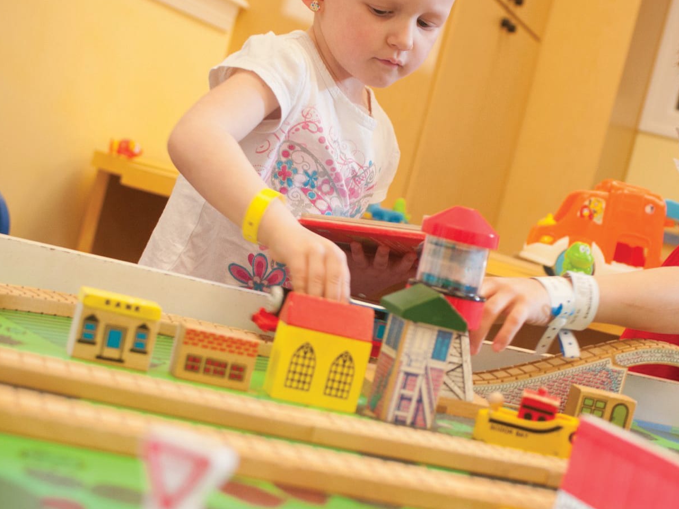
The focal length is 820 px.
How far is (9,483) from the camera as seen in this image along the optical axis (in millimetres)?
408

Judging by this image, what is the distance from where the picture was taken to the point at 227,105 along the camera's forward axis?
1.04 meters

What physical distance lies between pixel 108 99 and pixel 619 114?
2.08 m

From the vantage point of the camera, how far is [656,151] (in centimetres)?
354

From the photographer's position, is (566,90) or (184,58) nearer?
(184,58)

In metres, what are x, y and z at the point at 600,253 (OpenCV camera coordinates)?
(0.62, 0.00, 1.90)

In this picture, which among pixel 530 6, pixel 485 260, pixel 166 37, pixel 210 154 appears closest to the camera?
pixel 485 260

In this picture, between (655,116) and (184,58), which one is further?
(655,116)

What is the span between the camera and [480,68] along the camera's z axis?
297 cm

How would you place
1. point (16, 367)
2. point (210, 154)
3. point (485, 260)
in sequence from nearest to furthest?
point (16, 367) → point (485, 260) → point (210, 154)

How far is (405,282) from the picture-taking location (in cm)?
112

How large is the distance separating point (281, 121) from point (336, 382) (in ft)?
2.01

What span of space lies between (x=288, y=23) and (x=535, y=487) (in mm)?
2144

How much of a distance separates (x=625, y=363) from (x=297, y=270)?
400mm

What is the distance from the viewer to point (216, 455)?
0.30 m

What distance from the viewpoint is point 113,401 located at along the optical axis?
0.56 metres

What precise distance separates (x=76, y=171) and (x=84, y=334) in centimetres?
182

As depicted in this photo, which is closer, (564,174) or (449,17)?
(449,17)

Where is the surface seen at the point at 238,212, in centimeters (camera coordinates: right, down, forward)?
(-11, -5, 89)

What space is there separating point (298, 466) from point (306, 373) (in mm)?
174

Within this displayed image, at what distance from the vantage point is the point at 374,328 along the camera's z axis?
90 cm

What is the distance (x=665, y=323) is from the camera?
98cm

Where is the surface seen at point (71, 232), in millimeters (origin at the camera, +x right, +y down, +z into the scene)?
(-756, -63, 2390)
